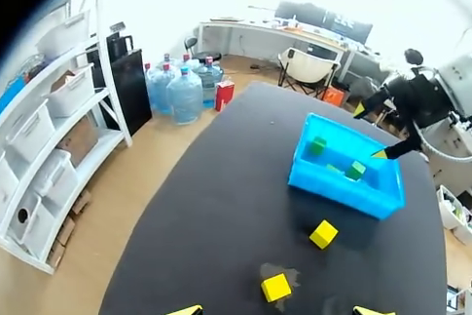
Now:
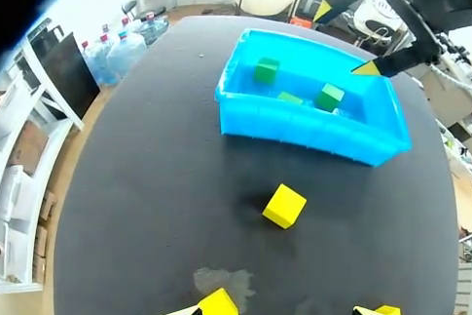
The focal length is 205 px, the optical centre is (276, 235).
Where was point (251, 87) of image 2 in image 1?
[308, 156]
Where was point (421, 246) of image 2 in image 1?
[414, 278]
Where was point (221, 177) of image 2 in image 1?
[286, 210]
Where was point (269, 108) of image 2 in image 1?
[322, 174]
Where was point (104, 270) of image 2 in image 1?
[188, 250]
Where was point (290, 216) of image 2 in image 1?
[327, 240]
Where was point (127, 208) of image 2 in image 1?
[217, 213]
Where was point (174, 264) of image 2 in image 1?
[248, 257]
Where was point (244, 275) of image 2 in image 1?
[294, 272]
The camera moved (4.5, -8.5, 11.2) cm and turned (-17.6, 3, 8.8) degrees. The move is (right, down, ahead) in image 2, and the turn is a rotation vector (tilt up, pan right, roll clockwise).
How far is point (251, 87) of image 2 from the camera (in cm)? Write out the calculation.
In image 1: (308, 156)
Lens distortion: too large to triangulate
Depth ≈ 23.5 cm
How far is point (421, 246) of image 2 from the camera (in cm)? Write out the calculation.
In image 1: (414, 278)
Lens distortion: too large to triangulate
Depth ≈ 26.8 cm
